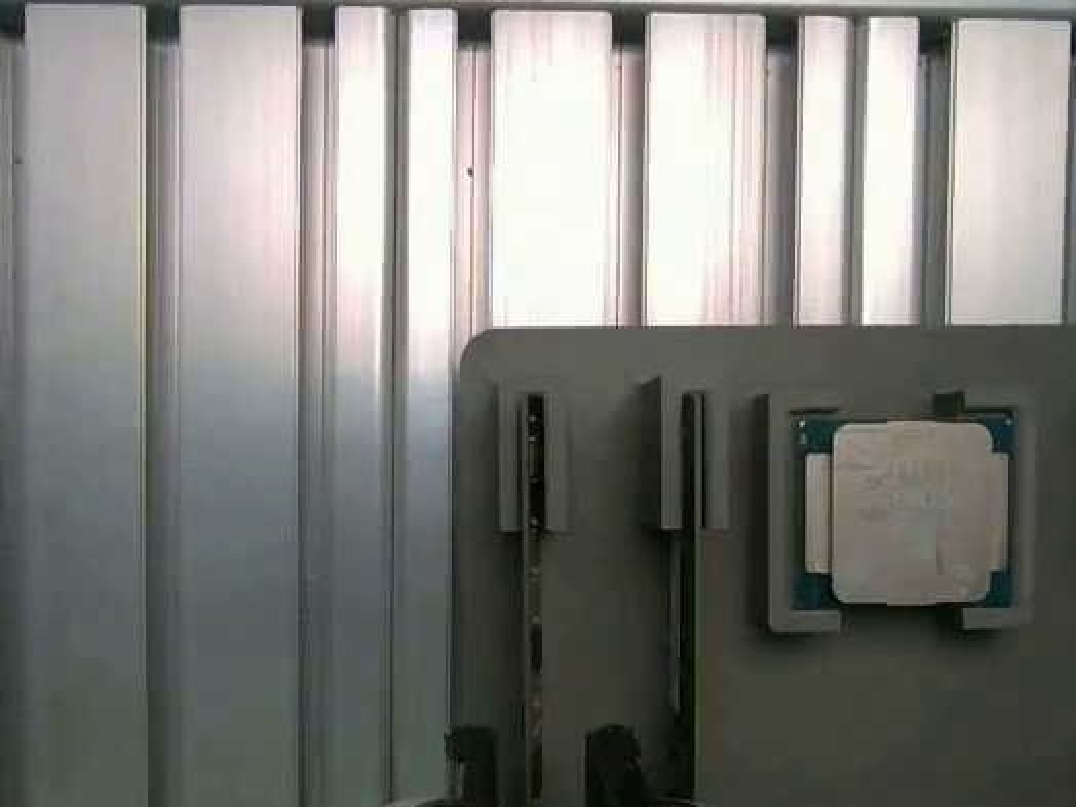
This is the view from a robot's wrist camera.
Can I get the width of the square silver-topped processor? Tell me briefly. The breadth of the square silver-topped processor is about 4 cm.
